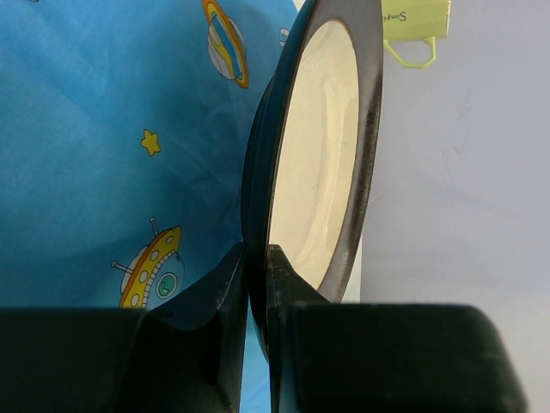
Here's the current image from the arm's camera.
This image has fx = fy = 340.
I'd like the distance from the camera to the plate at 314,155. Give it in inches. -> That's 8.5in.
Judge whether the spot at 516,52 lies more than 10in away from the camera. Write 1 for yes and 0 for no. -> 1
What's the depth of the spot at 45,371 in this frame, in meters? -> Maybe 0.030m.
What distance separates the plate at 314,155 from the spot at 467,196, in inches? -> Straight line: 18.9in.
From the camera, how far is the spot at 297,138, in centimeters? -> It's roughly 19.0cm from the lens.
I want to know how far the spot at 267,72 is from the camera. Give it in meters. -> It's 0.249m away.
